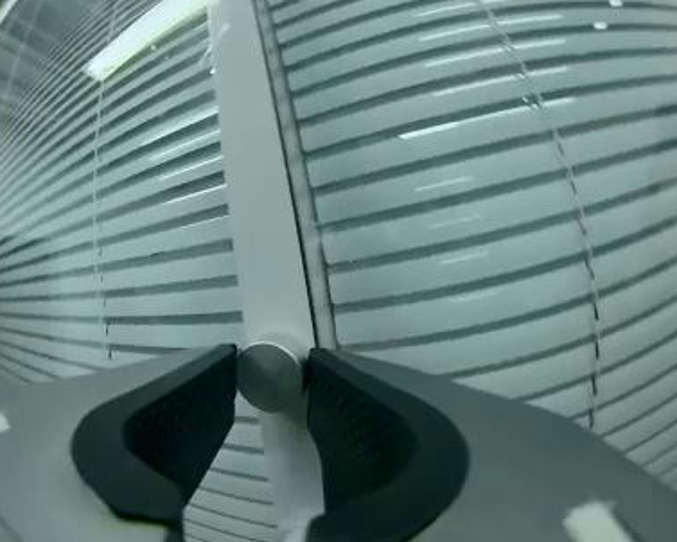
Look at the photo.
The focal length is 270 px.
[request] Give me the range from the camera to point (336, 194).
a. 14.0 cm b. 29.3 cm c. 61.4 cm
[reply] a
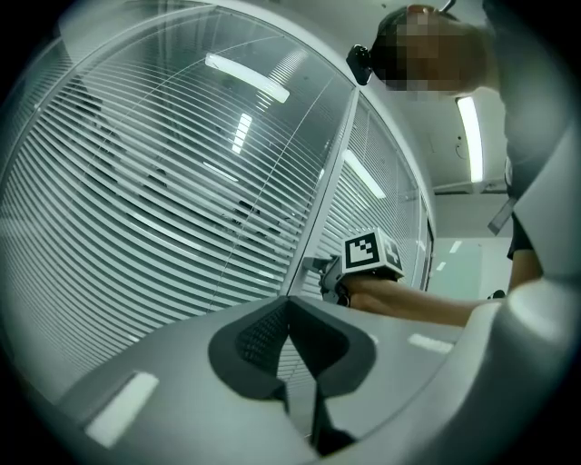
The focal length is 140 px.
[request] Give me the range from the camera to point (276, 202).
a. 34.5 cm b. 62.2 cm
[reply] a
